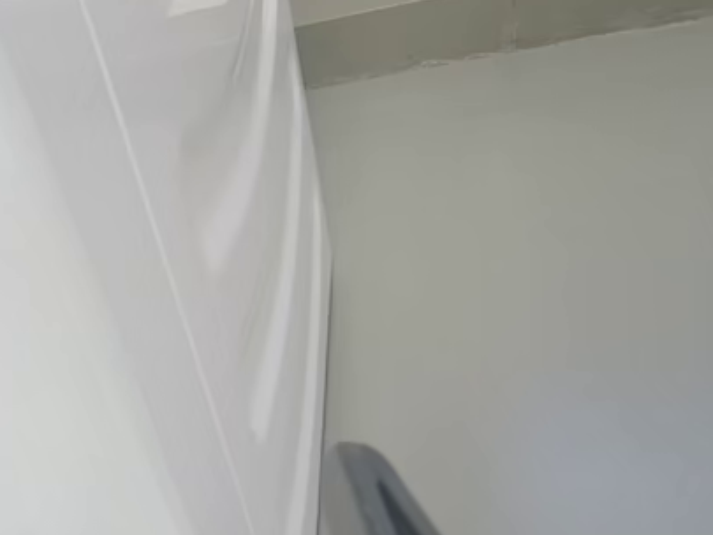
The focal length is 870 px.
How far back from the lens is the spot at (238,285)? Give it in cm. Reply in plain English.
I'd estimate 36cm.
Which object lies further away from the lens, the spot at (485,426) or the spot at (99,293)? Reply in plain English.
The spot at (485,426) is further away.
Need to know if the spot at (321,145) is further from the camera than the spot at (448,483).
yes
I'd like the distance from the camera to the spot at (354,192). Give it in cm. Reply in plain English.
81cm, roughly.
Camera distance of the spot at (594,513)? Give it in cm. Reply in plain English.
53cm, roughly.
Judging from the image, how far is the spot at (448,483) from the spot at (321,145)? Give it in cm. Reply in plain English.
The distance is about 41cm.
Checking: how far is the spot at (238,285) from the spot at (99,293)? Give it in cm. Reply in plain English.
Around 16cm.
